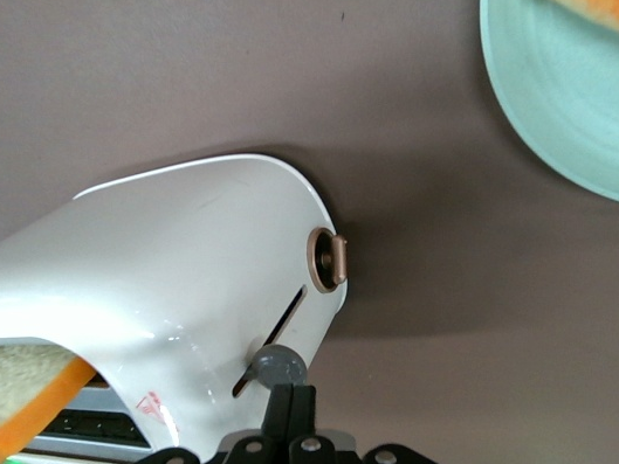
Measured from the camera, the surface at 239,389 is 7.6 in away.
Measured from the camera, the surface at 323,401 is 15.9 in away.
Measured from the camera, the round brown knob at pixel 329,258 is 10.6 in away.
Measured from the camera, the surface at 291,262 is 9.6 in away.
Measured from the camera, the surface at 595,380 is 11.6 in away.
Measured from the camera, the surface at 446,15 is 8.9 in away.
